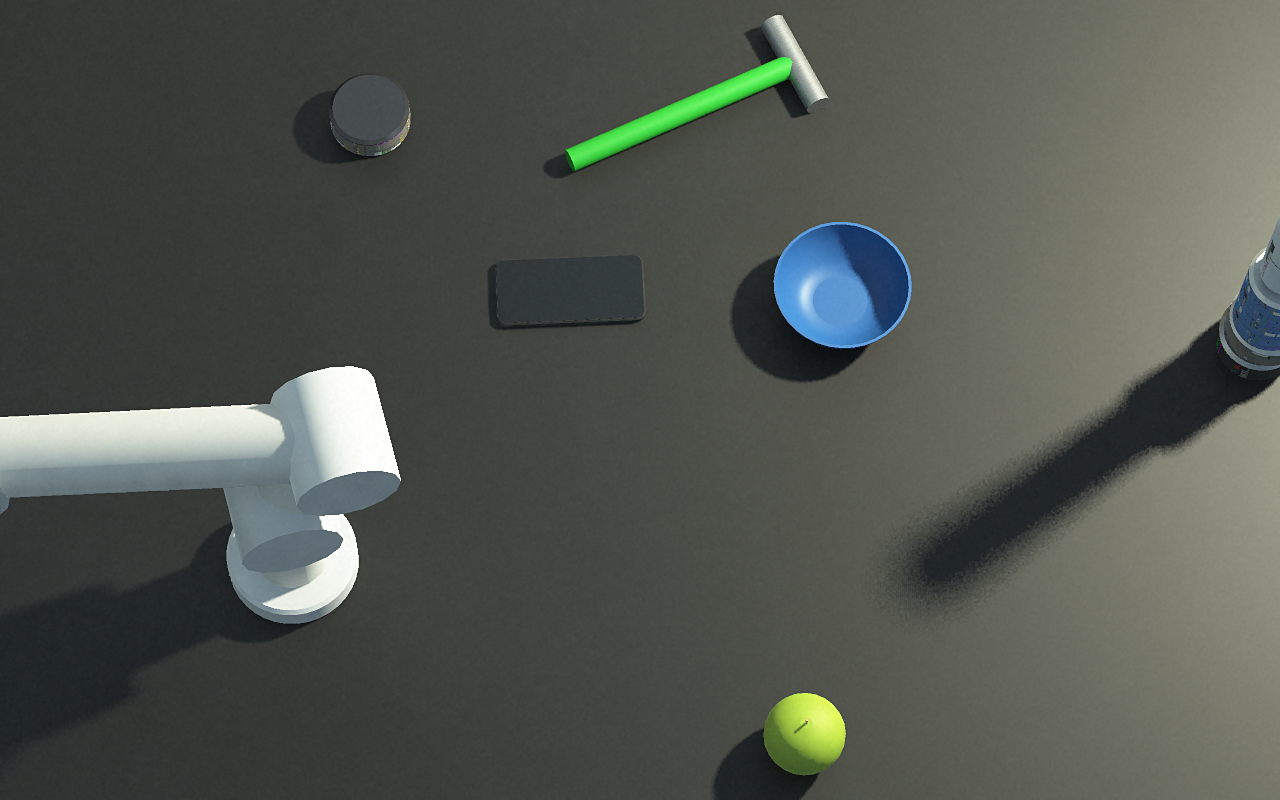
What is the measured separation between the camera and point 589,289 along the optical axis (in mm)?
3898

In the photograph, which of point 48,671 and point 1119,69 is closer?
point 48,671

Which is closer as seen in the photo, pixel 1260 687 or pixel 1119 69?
pixel 1260 687

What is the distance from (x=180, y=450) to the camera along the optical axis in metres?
3.50

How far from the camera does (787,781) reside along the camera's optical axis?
3.71 metres

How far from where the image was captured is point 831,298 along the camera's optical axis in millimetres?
3902

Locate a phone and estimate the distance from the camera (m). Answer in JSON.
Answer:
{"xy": [569, 290], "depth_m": 3.897}

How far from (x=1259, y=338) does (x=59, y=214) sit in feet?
4.11

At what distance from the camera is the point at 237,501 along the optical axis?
358.9 cm

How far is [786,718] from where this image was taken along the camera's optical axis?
144.07 inches

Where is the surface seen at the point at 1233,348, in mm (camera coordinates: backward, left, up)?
(-3848, -611, 53)

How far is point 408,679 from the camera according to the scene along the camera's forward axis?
3.74 m

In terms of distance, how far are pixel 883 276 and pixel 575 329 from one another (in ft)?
1.07

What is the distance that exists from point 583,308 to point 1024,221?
47.7cm

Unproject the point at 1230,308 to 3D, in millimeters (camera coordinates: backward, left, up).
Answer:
(-3835, -606, 94)

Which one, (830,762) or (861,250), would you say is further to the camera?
(861,250)

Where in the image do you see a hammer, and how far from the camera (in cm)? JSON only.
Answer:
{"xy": [713, 98], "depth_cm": 396.5}

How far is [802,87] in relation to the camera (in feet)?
13.03

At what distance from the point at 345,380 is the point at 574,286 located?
0.46 meters
